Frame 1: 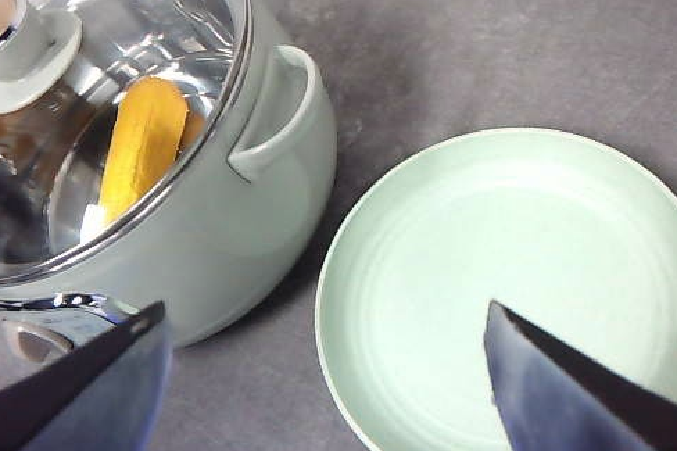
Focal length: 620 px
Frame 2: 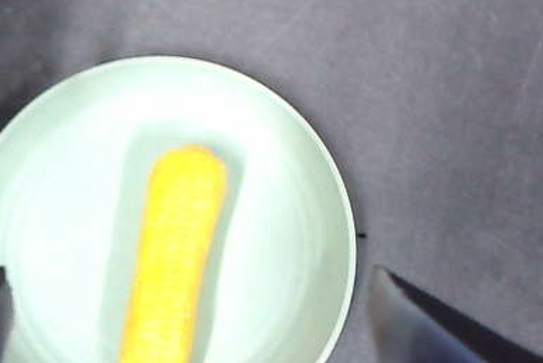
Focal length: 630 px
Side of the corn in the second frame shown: left.
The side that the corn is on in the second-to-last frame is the left.
